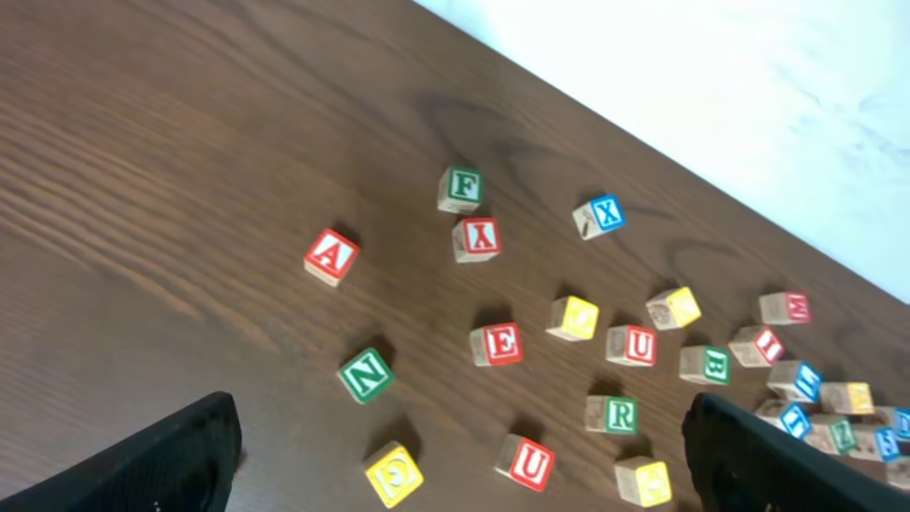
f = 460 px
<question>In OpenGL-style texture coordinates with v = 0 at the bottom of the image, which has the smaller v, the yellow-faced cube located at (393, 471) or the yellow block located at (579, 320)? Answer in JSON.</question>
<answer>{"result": "the yellow-faced cube"}</answer>
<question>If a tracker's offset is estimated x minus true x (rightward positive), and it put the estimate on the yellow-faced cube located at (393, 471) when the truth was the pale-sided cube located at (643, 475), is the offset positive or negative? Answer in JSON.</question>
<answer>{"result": "negative"}</answer>
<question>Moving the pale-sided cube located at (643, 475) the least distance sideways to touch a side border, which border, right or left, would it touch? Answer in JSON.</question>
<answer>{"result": "right"}</answer>
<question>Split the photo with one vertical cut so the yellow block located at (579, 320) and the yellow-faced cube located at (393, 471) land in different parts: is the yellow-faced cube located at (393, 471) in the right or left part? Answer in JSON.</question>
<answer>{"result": "left"}</answer>
